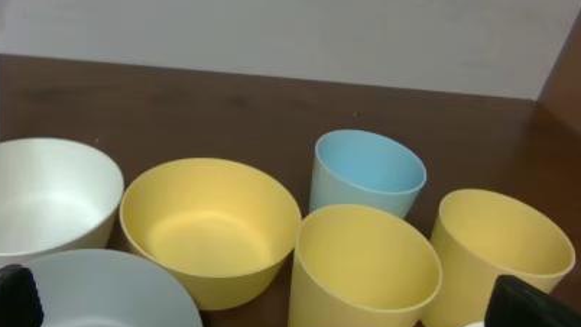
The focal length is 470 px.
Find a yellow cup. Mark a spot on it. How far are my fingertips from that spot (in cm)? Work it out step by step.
Where the fingertips would meet: pixel (254, 310), depth ≈ 9.5 cm
Yellow cup: pixel (367, 264), depth ≈ 28.0 cm
Ahead = object depth − fingertip depth = 28.0 − 9.5 = 18.5 cm
Right of the fingertips ≈ 6.7 cm
Down from the fingertips ≈ 4.0 cm
Straight-line distance = √(ahead² + right² + down²) = √(18.5² + 6.7² + 4.0²) = 20.1 cm
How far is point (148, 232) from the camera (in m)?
0.331
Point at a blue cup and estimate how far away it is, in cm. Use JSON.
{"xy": [370, 171], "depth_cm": 35.3}
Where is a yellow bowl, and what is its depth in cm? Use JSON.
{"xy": [210, 214], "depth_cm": 36.7}
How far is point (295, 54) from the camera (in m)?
0.607
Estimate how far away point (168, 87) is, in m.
0.557
